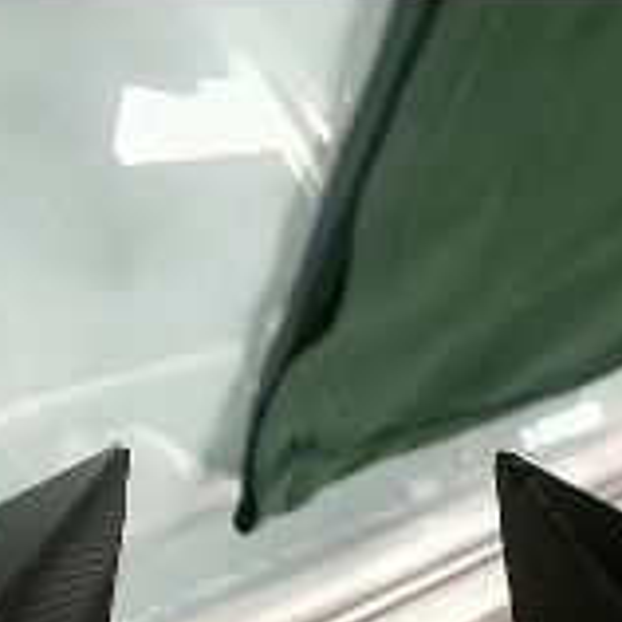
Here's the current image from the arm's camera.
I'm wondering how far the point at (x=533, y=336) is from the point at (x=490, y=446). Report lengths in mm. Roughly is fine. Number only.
61

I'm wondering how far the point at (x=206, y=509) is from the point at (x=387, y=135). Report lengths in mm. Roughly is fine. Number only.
121

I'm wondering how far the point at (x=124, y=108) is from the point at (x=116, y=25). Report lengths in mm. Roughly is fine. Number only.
15

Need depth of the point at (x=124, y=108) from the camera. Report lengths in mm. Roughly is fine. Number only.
155

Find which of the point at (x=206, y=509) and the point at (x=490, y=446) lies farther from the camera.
point at (x=490, y=446)

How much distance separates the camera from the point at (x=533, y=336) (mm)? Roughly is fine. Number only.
299

